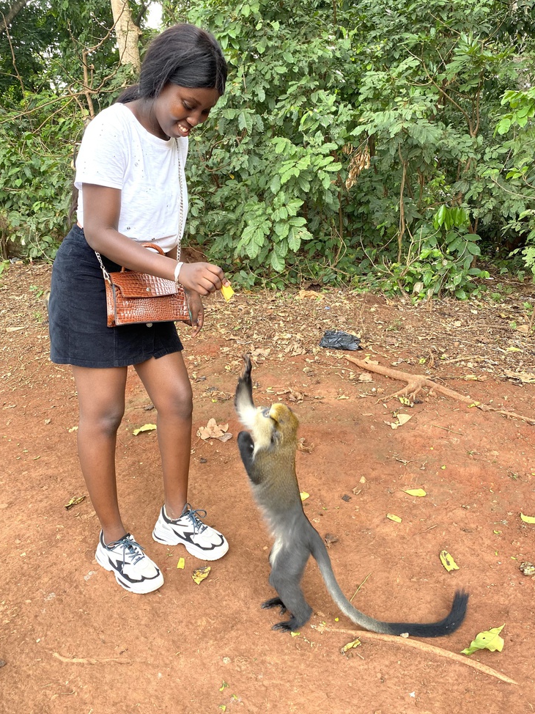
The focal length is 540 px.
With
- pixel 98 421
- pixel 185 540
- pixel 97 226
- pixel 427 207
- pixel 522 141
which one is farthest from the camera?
pixel 427 207

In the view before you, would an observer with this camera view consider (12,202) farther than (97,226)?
Yes

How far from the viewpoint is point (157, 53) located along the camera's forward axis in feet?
6.22

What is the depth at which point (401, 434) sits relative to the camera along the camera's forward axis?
3.64 m

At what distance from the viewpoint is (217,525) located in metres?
2.91

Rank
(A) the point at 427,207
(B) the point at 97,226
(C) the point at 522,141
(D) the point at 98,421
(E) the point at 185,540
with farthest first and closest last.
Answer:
(A) the point at 427,207, (C) the point at 522,141, (E) the point at 185,540, (D) the point at 98,421, (B) the point at 97,226

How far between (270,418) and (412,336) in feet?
10.1

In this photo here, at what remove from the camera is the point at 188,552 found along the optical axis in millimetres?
2660

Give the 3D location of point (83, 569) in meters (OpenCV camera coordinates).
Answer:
(-0.88, 1.01, 2.58)

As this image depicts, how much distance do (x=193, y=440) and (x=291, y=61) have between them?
4.05 meters

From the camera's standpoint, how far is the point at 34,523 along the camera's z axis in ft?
9.60

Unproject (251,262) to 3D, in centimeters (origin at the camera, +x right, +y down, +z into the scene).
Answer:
(-19, -113, 641)

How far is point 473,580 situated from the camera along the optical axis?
2.53 metres

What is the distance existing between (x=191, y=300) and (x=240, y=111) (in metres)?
3.90

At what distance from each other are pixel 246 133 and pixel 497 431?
4151 millimetres

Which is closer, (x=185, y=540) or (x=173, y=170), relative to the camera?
(x=173, y=170)

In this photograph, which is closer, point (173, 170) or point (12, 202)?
point (173, 170)

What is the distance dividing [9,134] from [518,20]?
22.0 ft

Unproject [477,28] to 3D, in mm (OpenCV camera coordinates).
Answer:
(2361, -3696, 5974)

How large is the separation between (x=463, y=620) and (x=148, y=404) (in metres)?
2.68

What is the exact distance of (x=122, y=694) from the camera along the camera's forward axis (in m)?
2.01

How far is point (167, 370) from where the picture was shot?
2.37 meters

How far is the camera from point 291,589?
226 cm
